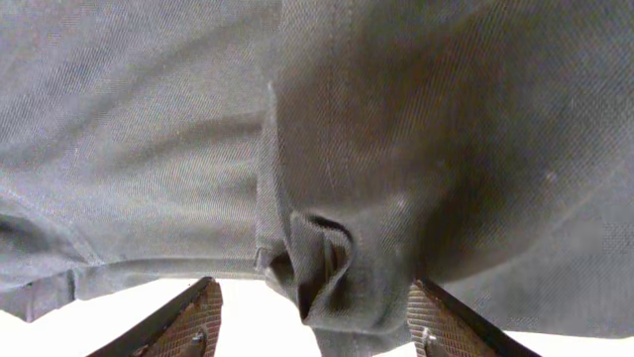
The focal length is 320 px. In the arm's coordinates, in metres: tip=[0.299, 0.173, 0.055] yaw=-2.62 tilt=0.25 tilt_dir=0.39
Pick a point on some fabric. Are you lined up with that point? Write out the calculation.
Fabric: at (335, 148)
Spot straight below the gripper: (330, 248)
Offset right in the picture ≈ -0.001 m
Offset up in the picture ≈ 0.037 m
Picture right, in the arm's axes = (cos(yaw), sin(yaw)) = (cos(-2.62), sin(-2.62)) = (-0.867, -0.498)
Picture up, in the arm's axes = (-sin(yaw), cos(yaw)) = (0.498, -0.867)
Move = offset right × picture right + offset up × picture up = -0.001 × (-0.867, -0.498) + 0.037 × (0.498, -0.867) = (0.019, -0.032) m
New position = tip + move = (0.299, 0.173) + (0.019, -0.032) = (0.318, 0.141) m
Length of the move = √(0.019² + (-0.032)²) = 0.037 m
Lined up (within 0.02 m)? 0.037 ≥ 0.02, so no
